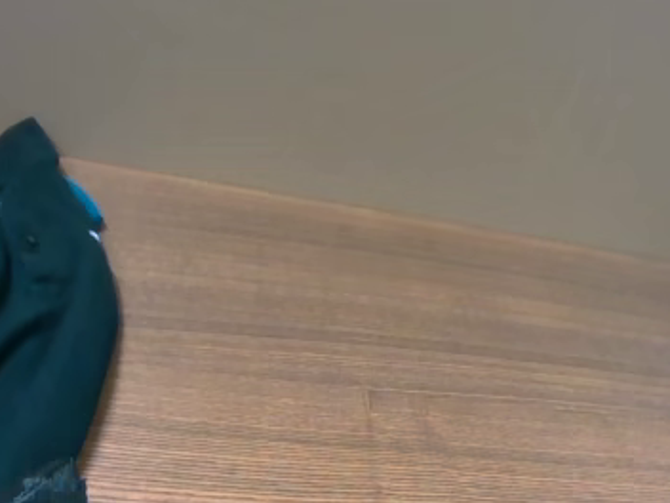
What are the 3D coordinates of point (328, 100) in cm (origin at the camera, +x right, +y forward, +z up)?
(-0.5, 57.9, 13.9)

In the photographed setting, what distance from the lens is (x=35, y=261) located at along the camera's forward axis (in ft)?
1.305

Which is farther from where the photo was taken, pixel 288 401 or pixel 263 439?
pixel 288 401

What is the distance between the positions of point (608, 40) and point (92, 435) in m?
0.529

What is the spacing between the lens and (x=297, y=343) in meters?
0.415

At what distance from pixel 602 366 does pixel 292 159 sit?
0.338 metres

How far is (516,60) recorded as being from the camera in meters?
0.563

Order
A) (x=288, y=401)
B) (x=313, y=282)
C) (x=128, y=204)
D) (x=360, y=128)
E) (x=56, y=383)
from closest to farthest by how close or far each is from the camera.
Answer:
(x=56, y=383), (x=288, y=401), (x=313, y=282), (x=128, y=204), (x=360, y=128)

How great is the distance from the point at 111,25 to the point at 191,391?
343 mm

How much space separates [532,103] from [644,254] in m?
0.238

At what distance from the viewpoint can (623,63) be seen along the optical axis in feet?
1.862

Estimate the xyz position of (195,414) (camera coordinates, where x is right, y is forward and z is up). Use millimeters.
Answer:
(-75, 342, -89)

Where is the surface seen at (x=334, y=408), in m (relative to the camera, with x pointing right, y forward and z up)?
(0.000, 0.366, -0.093)

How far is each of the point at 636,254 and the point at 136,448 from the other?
58.1 cm

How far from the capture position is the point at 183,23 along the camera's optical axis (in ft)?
1.777

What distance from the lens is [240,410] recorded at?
351 mm

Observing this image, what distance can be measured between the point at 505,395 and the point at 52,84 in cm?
46.2

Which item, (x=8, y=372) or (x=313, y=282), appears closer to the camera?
(x=8, y=372)

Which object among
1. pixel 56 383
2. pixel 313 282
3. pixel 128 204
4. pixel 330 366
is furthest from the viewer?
pixel 128 204

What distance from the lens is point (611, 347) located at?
0.489 metres

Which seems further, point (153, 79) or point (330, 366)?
point (153, 79)

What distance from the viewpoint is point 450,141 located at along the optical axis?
1.980ft

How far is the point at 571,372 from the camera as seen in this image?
0.447 meters
